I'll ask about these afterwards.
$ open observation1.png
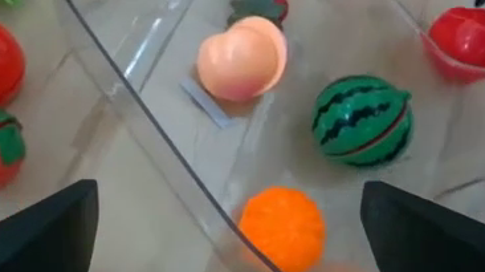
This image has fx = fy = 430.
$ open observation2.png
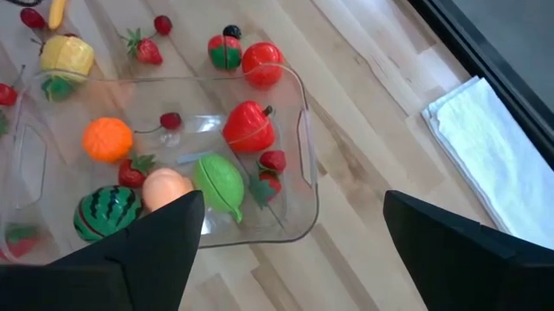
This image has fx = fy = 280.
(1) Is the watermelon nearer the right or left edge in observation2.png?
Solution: left
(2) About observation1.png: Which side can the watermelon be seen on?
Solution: right
